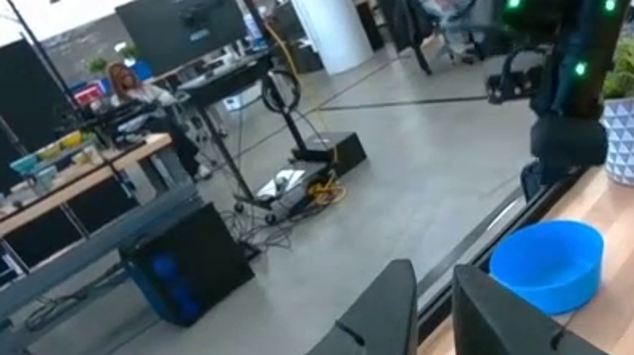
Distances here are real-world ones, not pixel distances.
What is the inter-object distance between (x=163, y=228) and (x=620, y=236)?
2.58 m

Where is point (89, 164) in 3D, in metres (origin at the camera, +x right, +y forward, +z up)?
(-1.186, 2.941, 0.064)

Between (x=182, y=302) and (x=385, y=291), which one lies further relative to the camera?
(x=182, y=302)

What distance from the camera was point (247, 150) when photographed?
5025 mm

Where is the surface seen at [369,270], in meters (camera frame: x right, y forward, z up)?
(0.271, 2.630, -0.475)

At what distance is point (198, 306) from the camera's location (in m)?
2.92

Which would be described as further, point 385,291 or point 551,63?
point 551,63

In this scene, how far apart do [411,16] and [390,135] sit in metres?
1.82

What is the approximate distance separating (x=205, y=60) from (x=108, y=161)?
1179 millimetres

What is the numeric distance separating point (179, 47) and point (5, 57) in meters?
0.97

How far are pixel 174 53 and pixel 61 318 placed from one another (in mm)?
1751

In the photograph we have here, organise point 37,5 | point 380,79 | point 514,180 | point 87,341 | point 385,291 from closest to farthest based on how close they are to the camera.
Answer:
point 385,291 < point 514,180 < point 87,341 < point 37,5 < point 380,79

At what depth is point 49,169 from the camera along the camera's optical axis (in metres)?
2.93

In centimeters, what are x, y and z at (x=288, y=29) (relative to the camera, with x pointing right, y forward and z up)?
(-29.8, 614.7, 169.5)

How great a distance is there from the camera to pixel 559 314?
1.629ft

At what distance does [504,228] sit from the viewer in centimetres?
66.0

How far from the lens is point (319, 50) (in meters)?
6.13

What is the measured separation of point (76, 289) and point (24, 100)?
1.21 metres

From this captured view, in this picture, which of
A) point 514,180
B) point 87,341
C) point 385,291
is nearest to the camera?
point 385,291

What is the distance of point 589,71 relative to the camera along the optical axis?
431 mm

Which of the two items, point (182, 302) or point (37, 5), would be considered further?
point (37, 5)

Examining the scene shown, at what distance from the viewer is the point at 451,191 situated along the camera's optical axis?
9.847 ft

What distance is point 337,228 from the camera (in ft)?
10.55
